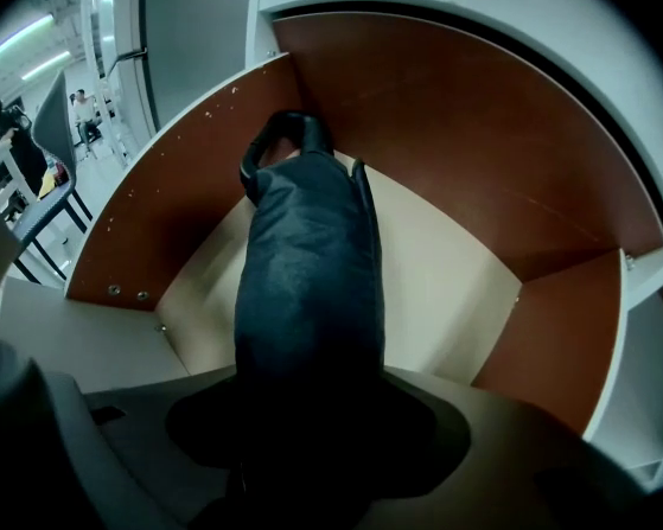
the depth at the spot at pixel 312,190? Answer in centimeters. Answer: 8.8
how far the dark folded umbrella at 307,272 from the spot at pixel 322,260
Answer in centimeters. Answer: 0.8
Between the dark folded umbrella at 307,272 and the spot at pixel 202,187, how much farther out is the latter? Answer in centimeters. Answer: 5.1
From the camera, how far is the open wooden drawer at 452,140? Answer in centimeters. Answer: 9.8
